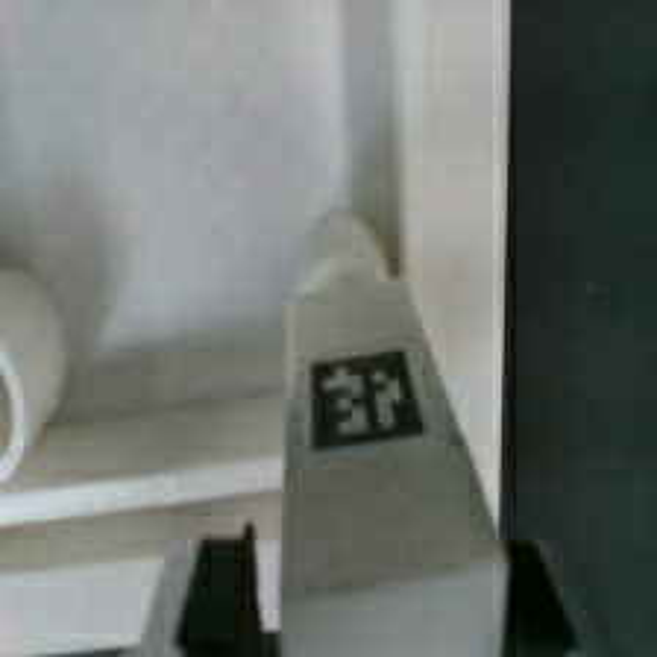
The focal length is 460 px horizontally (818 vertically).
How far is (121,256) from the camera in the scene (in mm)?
164

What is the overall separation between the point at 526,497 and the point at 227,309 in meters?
0.12

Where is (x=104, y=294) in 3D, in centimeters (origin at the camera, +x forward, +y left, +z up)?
(16.7, 8.2, 0.6)

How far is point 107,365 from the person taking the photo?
173 mm

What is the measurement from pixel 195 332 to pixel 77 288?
0.139ft

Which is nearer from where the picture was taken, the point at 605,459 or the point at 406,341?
the point at 406,341

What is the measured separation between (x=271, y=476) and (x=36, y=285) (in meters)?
0.09

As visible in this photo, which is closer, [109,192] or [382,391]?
[382,391]

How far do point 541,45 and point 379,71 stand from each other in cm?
5.1

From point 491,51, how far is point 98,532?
0.16 meters

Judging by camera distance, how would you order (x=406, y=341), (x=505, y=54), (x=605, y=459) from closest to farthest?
(x=406, y=341)
(x=505, y=54)
(x=605, y=459)

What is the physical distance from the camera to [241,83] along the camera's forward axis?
15.0 cm

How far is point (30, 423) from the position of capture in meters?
0.15

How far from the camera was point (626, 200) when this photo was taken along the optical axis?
156 mm

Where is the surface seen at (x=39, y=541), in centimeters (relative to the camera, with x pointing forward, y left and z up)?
(17.0, 10.7, -4.5)

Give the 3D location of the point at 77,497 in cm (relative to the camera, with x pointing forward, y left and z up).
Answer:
(15.2, 8.4, -3.2)

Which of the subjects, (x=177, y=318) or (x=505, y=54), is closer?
(x=505, y=54)

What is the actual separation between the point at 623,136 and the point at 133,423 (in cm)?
17.7

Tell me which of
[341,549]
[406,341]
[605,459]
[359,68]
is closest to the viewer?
[341,549]

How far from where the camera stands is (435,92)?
0.12 meters

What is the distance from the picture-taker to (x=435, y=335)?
0.14 metres

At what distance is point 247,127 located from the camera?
0.15 m

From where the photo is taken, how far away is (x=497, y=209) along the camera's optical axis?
0.424ft
